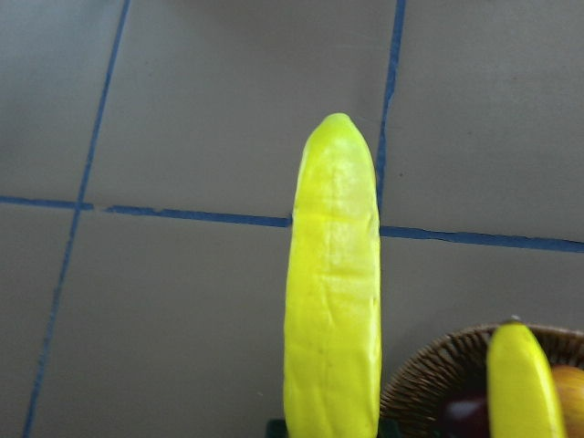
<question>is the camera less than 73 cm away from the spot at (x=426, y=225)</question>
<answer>Yes.</answer>
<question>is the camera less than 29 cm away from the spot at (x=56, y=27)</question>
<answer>No.</answer>
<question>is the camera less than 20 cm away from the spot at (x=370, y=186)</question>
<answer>Yes.</answer>
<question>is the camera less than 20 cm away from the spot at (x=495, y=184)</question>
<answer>No.</answer>
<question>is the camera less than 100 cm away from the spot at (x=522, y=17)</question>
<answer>Yes.</answer>
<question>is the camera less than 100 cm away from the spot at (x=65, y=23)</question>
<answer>Yes.</answer>
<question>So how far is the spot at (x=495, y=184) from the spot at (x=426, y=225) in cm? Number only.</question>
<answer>7.1</answer>
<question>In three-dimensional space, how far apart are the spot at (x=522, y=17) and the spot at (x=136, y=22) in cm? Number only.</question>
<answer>49.7</answer>
